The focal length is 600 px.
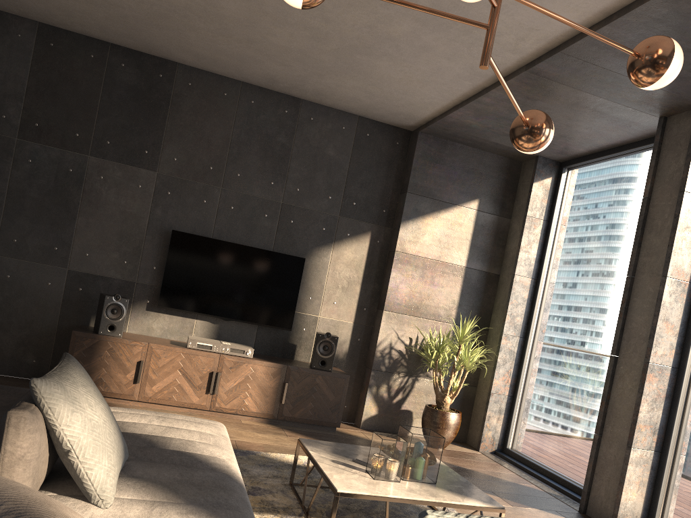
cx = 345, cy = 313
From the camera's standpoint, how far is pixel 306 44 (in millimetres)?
4484

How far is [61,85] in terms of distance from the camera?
17.0 ft

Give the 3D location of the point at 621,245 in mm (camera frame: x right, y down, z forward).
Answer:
(2311, -574, 4996)

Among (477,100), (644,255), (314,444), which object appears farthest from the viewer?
(477,100)

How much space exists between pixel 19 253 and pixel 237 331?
200 cm

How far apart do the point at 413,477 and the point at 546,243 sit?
3.55m

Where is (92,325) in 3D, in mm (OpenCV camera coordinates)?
(-2286, 107, 5377)

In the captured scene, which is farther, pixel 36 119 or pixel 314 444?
pixel 36 119

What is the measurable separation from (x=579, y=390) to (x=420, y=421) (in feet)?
5.40

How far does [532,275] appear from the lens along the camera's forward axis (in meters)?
5.98

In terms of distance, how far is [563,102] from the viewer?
14.8 ft

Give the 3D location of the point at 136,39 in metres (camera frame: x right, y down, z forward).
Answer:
(-1.77, -2.33, 5.06)

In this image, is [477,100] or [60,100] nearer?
[477,100]

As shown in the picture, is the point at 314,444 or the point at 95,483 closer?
the point at 95,483

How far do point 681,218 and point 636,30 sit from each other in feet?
4.54

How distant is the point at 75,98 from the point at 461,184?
368 cm

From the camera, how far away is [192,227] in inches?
219

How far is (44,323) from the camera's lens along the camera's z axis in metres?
5.27

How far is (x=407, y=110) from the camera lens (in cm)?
551

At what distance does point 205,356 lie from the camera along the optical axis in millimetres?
5156

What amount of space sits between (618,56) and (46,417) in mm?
3685

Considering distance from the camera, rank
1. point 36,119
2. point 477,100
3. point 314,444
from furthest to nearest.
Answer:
point 36,119, point 477,100, point 314,444

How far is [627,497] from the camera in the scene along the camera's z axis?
13.5 feet
